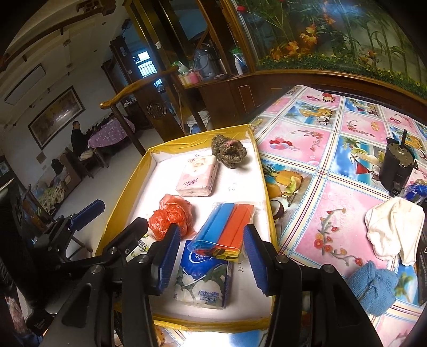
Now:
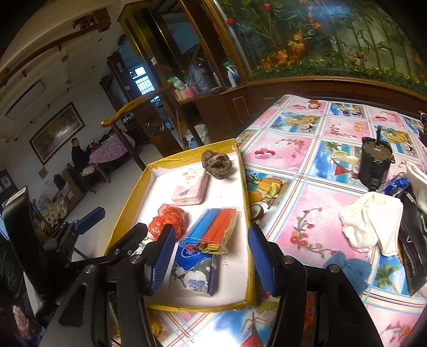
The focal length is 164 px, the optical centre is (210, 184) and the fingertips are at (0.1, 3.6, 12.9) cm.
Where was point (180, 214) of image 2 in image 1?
[187, 207]
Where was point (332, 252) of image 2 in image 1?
[356, 259]
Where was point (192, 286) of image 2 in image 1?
[203, 299]
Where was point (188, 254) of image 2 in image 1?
[197, 259]
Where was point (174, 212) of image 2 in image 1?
[180, 205]
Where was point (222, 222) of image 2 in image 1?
[240, 221]
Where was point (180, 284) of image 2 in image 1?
[188, 296]
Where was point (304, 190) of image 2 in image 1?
[327, 187]
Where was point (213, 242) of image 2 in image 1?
[232, 248]
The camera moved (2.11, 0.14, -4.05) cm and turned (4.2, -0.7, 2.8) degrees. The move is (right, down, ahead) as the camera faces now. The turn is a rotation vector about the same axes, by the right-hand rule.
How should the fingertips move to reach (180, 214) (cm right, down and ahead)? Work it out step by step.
Same point in image 1: (187, 207)
Lens distortion: small
With the camera's turn undone = (187, 207) rotated by (-4.2, 0.7, -2.8) degrees = (190, 220)
Shift in x = 190 - 180 = 10 px
Pixels from centre = 190 - 210 = -20 px
Depth = (focal length * move right - pixels from centre * move ahead) / shift = (164 * 2.11 - (-20) * (-4.05)) / 10 = (346.04 - 81) / 10 = 265.04 / 10 = 26.5 cm
Right of the camera: about -5.0 cm
Down from the camera: about 4.9 cm
From the fingertips = (right, down, depth) - fingertips = (-5.0, 4.9, 26.5) - (0.1, 3.6, 12.9) = (-5.1, 1.3, 13.6) cm
Between the fingers? no
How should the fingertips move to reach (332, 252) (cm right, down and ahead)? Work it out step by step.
Same point in image 1: (356, 259)
Lens distortion: too large to triangulate
Depth by eye: about 14.6 cm
Right of the camera: about 14.9 cm
Down from the camera: about 8.3 cm
From the fingertips = (right, down, depth) - fingertips = (14.9, 8.3, 14.6) - (0.1, 3.6, 12.9) = (14.8, 4.7, 1.7) cm
Between the fingers? no
